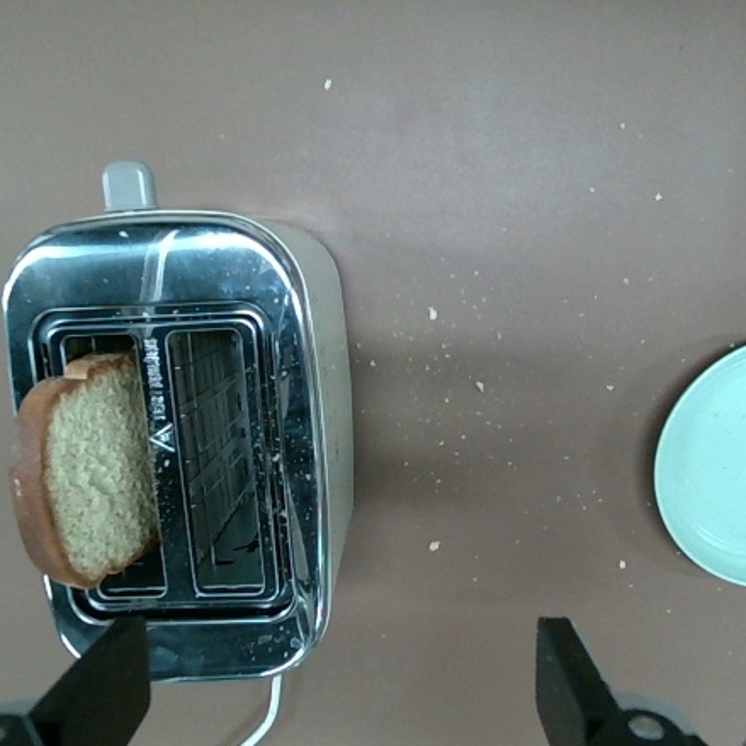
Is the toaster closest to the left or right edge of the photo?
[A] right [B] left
[B] left
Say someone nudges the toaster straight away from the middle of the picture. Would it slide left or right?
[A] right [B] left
[B] left
